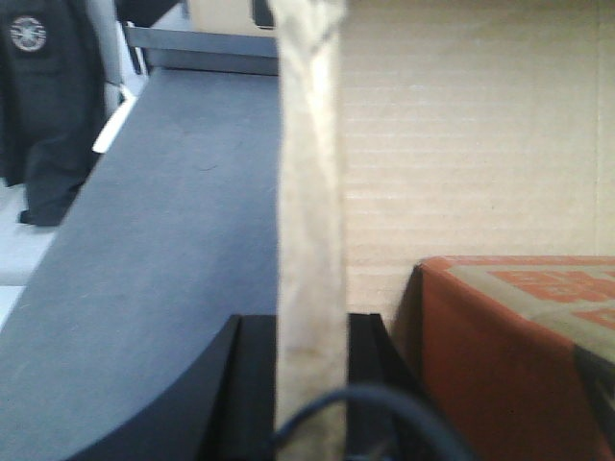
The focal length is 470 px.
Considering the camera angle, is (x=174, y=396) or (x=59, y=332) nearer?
(x=174, y=396)

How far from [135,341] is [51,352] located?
8.1 cm

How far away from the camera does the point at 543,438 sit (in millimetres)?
146

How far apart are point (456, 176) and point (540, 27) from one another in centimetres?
8.8

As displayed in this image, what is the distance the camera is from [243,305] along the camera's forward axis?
0.54 metres

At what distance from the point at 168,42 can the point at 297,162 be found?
2.839 feet

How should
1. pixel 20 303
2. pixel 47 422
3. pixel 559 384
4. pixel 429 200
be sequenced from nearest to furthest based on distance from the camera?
pixel 559 384 → pixel 429 200 → pixel 47 422 → pixel 20 303

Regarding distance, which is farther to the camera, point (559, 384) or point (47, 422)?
point (47, 422)

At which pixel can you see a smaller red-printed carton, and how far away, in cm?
[519,336], 15.3 cm

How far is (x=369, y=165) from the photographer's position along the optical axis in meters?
0.25

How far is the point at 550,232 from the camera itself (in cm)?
25.9

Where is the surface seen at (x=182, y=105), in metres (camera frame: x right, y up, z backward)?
(-0.198, 0.184, -0.832)

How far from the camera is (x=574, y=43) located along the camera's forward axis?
0.831 ft

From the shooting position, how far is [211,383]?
0.08 meters

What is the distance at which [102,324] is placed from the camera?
52.0 centimetres

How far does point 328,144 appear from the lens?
7.4 centimetres

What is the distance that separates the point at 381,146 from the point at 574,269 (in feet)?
0.35

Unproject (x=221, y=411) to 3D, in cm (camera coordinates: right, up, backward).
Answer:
(-1.2, -3.2, -7.6)
